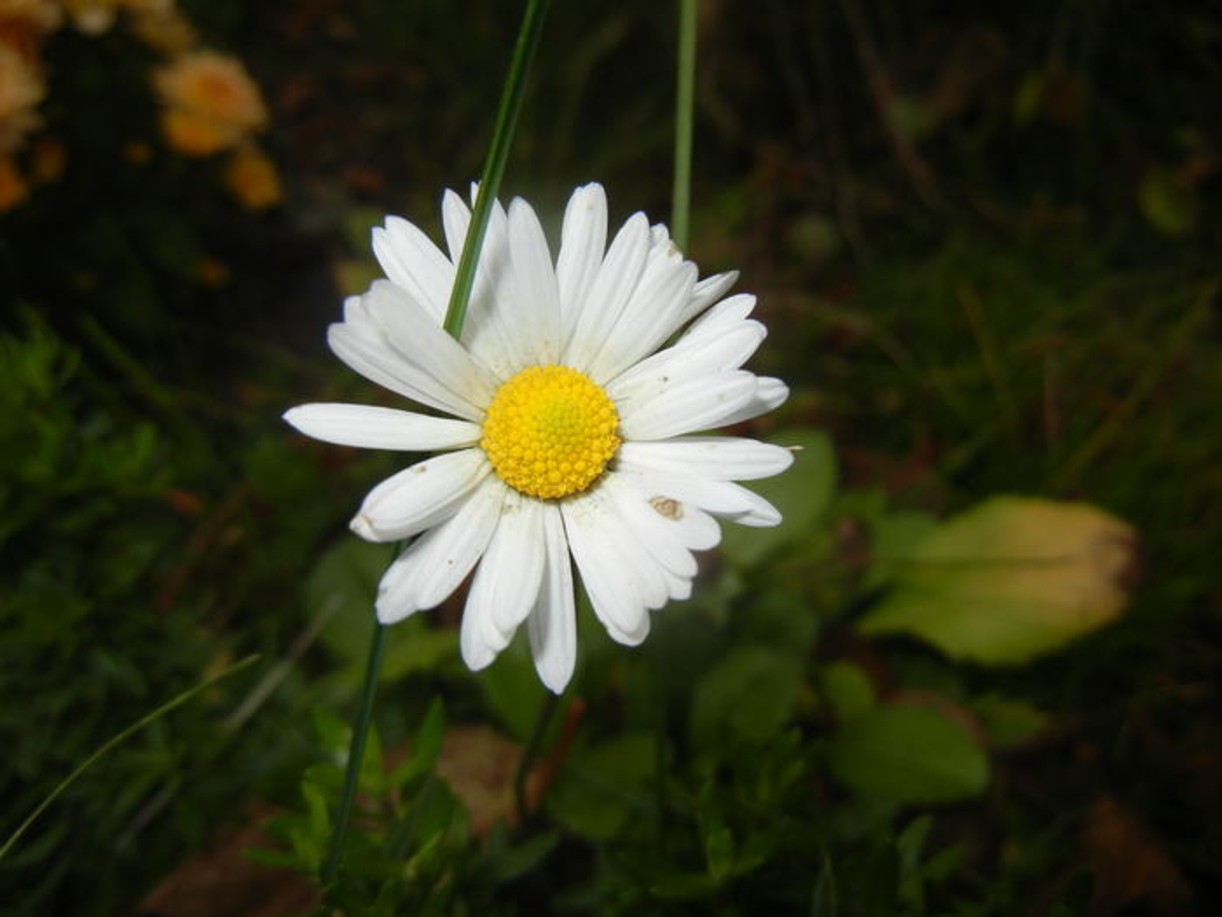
For a two-finger grasp, how wide is the green leaf at column 1009, row 580? (Unit: mm) Reply in plain English. I'd say 26 mm.
For a two-finger grasp, how wide is the daisy flower at column 550, row 423? (Unit: mm) Reply in plain English. I'd say 45 mm.
For a two-finger grasp, how wide is the yellow disc floret? (Unit: mm) Reply in plain English. I'd say 13 mm.
Which is further off, the green leaf at column 1009, row 580 or the daisy flower at column 550, row 423? Reply in plain English. Probably the green leaf.
What's the straight distance from the daisy flower at column 550, row 423 over to the green leaf at column 1009, row 580? (Unit: mm) Reply in plain English. Around 107 mm.
Camera-to-yellow disc floret range? (Unit: mm) Reply in plain English. I'd estimate 100 mm.
